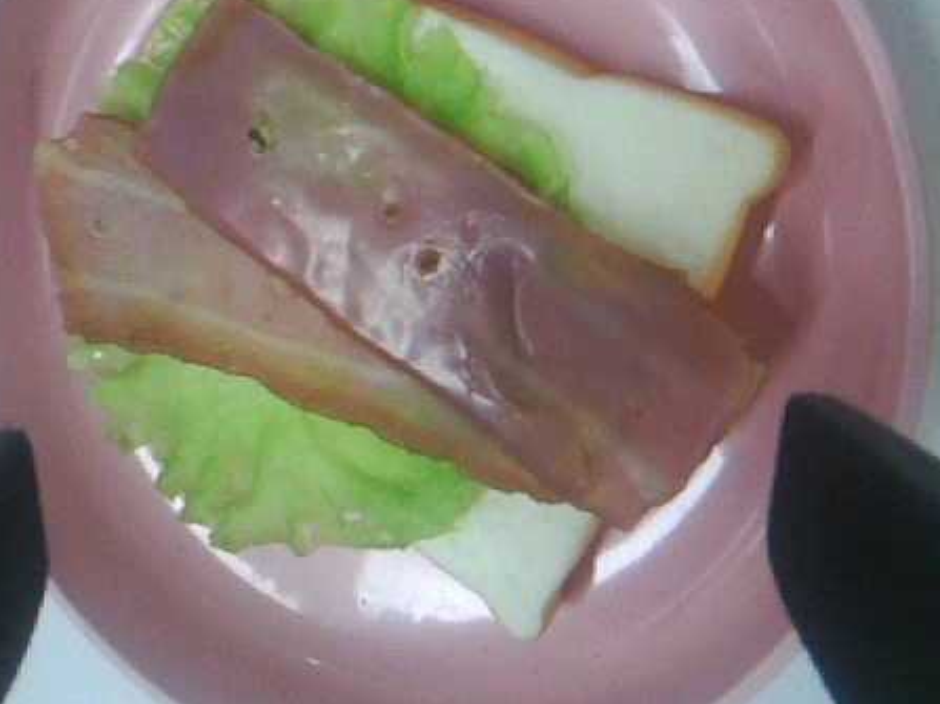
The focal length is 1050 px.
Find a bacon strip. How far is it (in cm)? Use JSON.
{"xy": [594, 368], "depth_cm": 18.2}
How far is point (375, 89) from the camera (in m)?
0.198
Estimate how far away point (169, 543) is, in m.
0.238
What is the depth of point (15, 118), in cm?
24.8
